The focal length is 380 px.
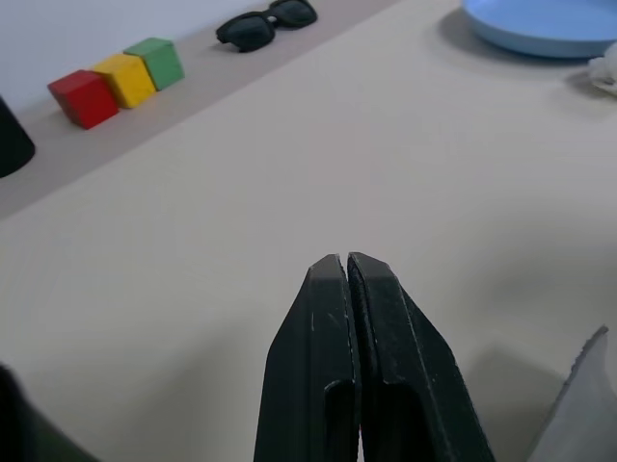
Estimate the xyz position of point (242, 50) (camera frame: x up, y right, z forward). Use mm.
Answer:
(224, -81, 465)

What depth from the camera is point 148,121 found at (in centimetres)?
37.6

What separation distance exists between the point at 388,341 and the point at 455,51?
0.40 metres

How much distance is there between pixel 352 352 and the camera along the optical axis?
6.2 cm

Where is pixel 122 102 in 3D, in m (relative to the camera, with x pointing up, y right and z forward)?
(0.137, -0.195, 0.396)

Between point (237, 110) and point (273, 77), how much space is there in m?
0.07

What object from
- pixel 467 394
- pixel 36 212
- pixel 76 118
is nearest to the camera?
pixel 467 394

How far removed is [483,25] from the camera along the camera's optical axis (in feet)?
1.17

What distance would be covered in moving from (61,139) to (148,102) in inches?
3.69

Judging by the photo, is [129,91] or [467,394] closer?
[467,394]

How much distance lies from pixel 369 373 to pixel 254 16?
0.51 metres

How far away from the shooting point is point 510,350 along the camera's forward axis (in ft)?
0.56

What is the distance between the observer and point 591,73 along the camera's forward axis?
30.6 cm

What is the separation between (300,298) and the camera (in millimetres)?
75

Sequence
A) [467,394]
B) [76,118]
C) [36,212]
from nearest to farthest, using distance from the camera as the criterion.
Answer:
1. [467,394]
2. [36,212]
3. [76,118]

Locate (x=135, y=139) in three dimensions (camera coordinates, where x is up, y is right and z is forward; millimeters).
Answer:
(88, -162, 355)

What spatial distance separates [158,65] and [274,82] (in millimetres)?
130

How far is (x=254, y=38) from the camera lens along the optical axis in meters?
0.46

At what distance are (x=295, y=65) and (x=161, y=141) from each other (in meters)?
0.17

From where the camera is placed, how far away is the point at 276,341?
0.07m

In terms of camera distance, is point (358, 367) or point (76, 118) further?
point (76, 118)

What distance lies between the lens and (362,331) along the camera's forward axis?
0.07m
